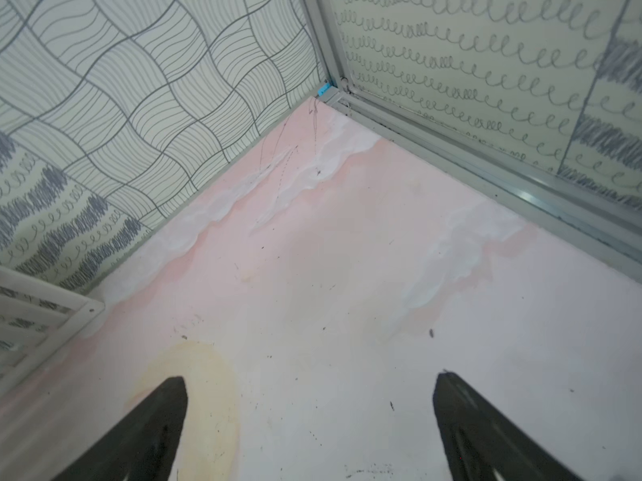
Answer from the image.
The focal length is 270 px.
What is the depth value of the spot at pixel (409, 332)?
8.4 inches

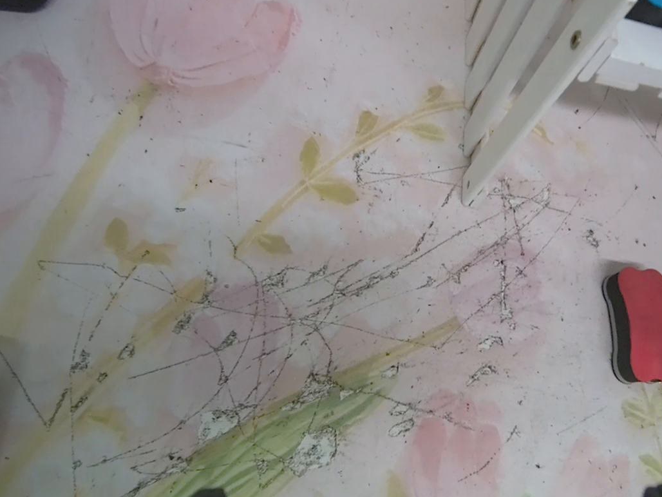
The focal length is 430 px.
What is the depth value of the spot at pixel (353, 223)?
11.0 inches

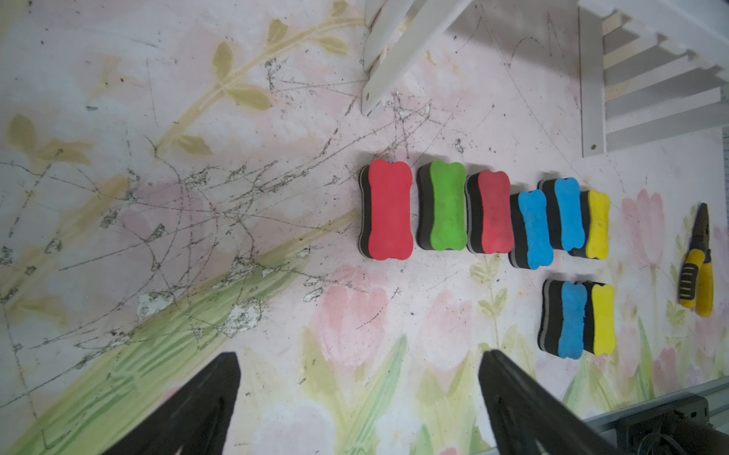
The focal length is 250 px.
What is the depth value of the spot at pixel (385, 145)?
8.6 inches

